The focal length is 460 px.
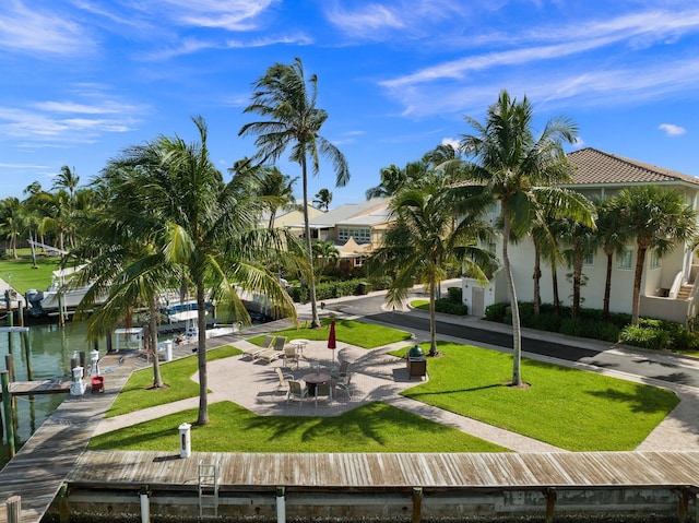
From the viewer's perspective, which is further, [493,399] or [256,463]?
[493,399]

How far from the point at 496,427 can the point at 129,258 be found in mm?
12611

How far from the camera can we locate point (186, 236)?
1116 cm

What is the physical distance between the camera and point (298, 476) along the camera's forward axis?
11000 millimetres

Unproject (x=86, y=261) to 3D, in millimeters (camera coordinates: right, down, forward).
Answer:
(-9654, 0, 17078)

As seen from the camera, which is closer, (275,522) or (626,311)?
(275,522)

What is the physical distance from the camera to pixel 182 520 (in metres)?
10.7

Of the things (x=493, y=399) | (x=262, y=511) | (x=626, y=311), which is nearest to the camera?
(x=262, y=511)

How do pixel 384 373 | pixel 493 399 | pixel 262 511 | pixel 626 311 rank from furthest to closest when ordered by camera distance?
pixel 626 311, pixel 384 373, pixel 493 399, pixel 262 511

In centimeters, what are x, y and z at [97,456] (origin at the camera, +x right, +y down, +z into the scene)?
(-648, 503, 1196)

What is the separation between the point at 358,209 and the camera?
59688mm

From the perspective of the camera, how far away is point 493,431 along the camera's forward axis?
44.0 feet

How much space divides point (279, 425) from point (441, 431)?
477cm

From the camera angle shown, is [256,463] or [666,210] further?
[666,210]

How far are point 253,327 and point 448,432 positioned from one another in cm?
1740

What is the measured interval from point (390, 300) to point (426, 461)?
324 inches

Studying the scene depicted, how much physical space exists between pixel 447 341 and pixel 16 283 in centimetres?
4482

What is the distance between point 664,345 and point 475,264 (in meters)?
10.0

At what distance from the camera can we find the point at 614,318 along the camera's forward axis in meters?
23.9

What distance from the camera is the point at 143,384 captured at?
17.6m

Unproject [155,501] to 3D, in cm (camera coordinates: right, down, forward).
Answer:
(-442, 547, 1059)

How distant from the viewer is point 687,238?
20734mm

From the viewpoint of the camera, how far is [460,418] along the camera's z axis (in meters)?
14.4
